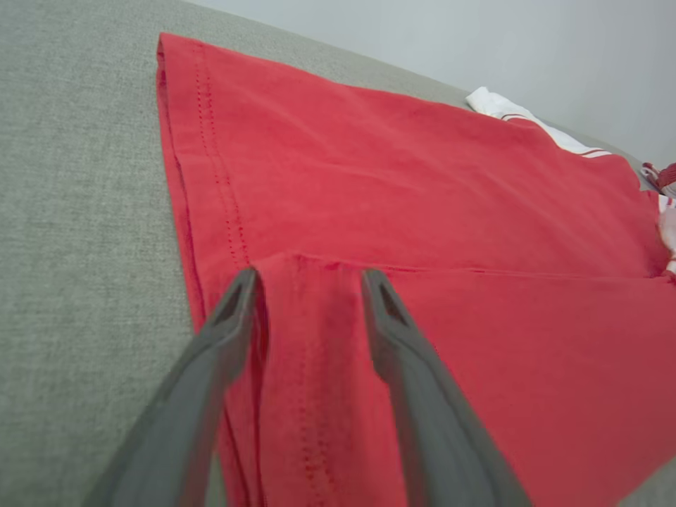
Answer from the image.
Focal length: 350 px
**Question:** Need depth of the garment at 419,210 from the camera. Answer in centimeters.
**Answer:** 17 centimeters

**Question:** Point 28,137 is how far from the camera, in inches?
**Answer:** 4 inches

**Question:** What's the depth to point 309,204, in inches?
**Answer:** 6 inches

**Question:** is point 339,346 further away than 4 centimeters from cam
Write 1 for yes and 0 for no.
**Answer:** 1

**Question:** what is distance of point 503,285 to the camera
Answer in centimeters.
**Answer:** 16 centimeters

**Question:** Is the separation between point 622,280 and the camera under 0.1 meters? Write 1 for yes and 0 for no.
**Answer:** 0

